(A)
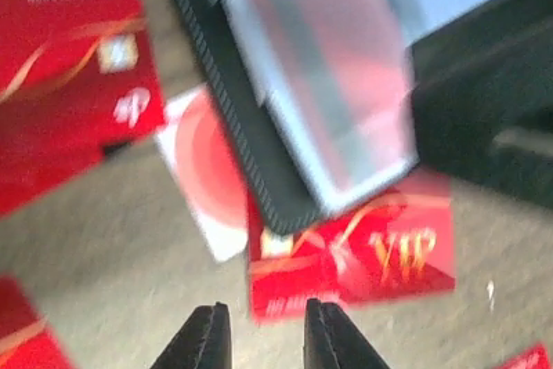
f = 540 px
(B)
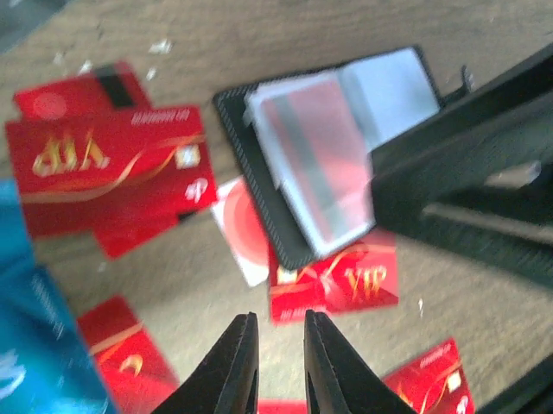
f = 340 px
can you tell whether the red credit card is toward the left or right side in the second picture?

Left

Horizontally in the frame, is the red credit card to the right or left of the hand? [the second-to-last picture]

Left

